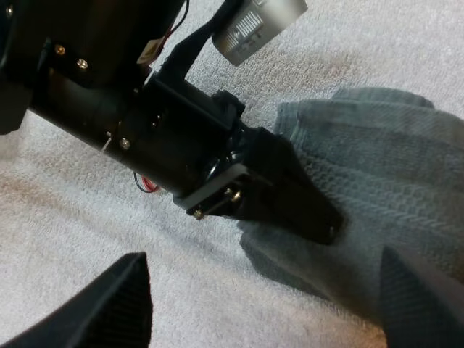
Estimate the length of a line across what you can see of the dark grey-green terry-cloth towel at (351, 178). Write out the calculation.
Actual size ≈ 16.6 cm
Edge pixels: (351, 89), (351, 311)
Size in the image = 311 − 89 = 222 px
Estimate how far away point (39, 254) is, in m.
0.399
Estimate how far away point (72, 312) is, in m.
0.081
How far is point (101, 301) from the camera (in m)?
0.085
